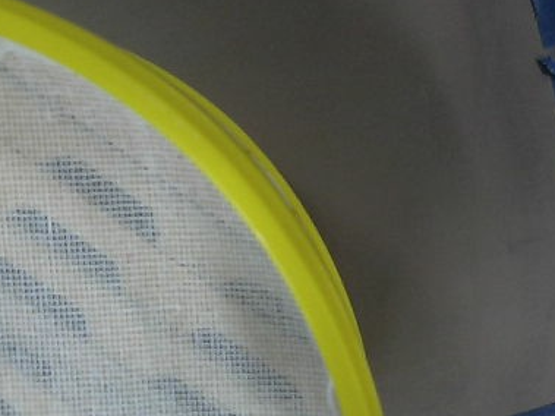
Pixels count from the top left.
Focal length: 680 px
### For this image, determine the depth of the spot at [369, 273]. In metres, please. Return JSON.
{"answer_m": 0.253}

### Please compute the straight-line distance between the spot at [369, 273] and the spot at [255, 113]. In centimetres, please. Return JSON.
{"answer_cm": 7.2}

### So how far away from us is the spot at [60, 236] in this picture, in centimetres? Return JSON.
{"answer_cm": 15.9}

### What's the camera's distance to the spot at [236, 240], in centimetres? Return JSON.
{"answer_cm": 15.2}

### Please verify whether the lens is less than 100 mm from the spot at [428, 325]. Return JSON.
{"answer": false}

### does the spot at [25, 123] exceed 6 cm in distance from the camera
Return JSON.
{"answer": true}

